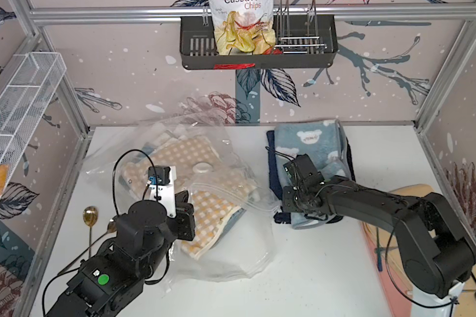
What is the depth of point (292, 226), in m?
0.96
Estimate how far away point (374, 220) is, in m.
0.60
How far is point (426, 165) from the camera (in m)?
1.12
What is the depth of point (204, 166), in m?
0.96
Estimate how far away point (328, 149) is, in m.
1.08
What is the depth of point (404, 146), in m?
1.17
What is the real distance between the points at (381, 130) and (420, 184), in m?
0.23
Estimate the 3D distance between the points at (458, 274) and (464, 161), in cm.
65.2
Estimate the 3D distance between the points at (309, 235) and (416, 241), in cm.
45.1
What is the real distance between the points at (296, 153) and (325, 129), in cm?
13.1
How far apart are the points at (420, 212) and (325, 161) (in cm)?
49.9
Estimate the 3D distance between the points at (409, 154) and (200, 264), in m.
0.75
